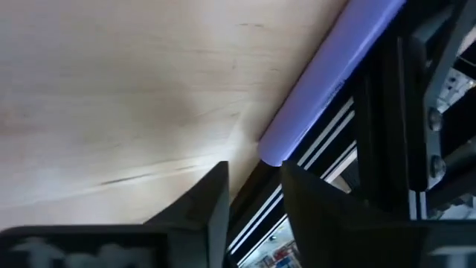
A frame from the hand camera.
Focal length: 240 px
> In this picture, how far from the camera is the purple marker at (327,83)?
4.3 inches
> Can you see if the purple marker at (327,83) is left of the fingertips? Yes or no?
no
> which way in the cam pic up or down so the jaws face the purple marker at (327,83)
up
